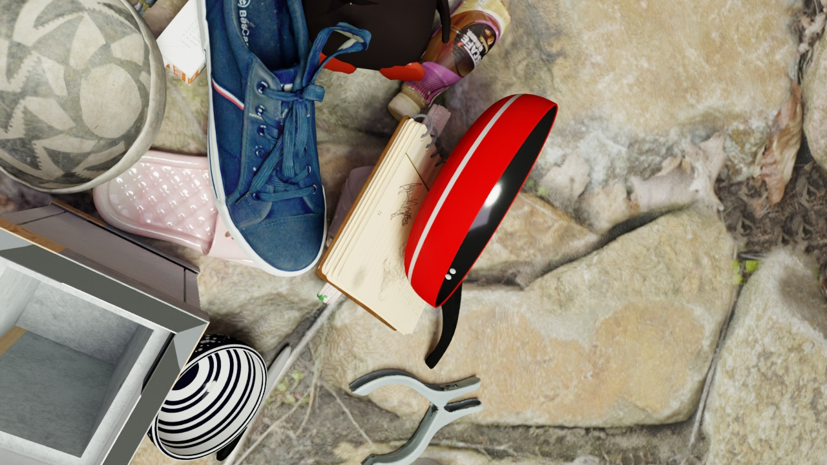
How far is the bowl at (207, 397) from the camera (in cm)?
57.7
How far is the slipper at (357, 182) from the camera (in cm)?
61.1
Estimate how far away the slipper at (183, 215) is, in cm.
58.1
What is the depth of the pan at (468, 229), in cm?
58.8
